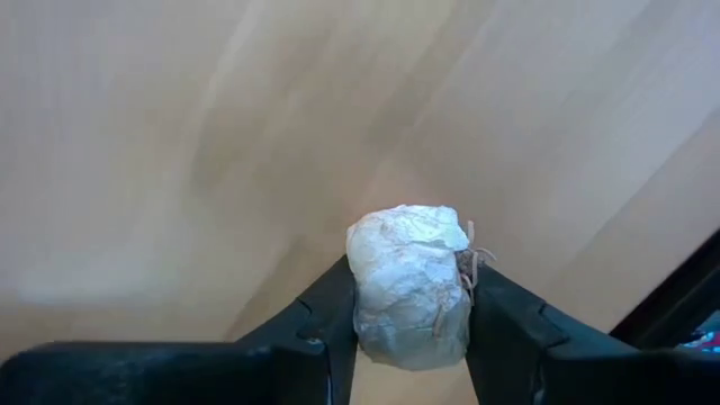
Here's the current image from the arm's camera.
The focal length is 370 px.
The straight-line distance between the garlic bulb at (408,284) and the spot at (263,363) is 5.0 centimetres.
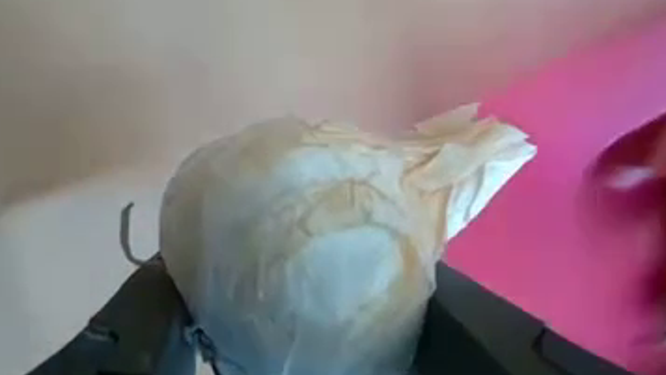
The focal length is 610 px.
The straight-line distance between the spot at (652,355) and the garlic bulb at (318,291) is 25.4 centimetres.
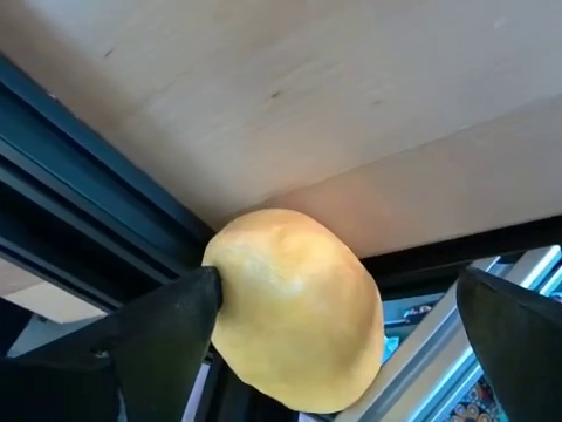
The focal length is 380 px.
The straight-line distance between the lemon at (294,307) and the spot at (72,192) is 7.8 centimetres.
